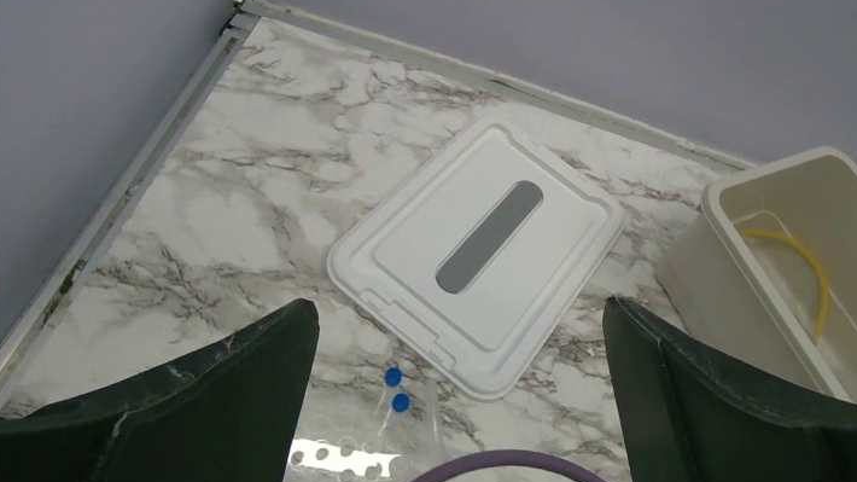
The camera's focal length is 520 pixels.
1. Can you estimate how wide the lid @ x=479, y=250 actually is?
212 millimetres
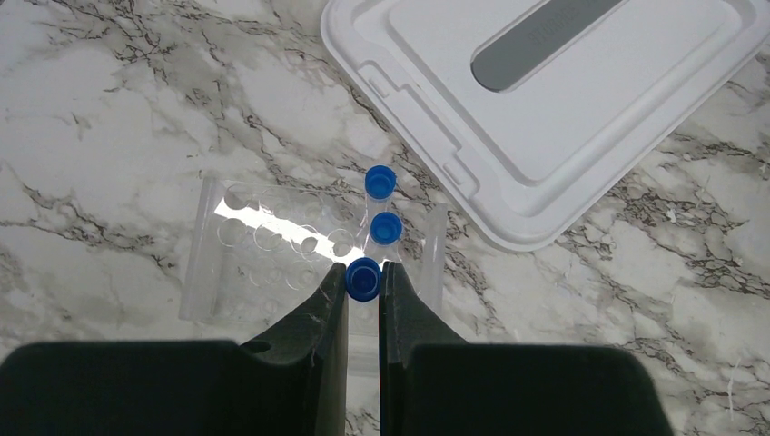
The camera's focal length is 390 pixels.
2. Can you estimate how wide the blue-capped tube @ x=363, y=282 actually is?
11 millimetres
